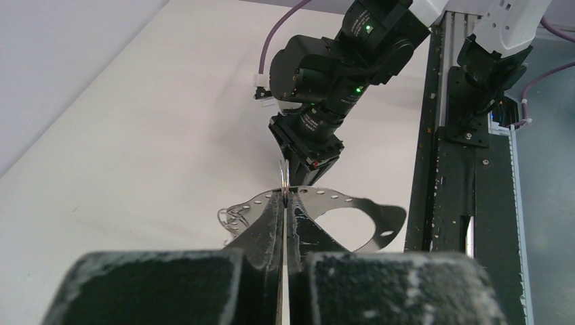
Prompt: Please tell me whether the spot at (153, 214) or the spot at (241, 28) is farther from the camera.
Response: spot at (241, 28)

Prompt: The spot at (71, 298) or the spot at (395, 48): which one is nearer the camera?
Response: spot at (71, 298)

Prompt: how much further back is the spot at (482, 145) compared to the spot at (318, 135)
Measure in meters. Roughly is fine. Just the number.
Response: 0.11

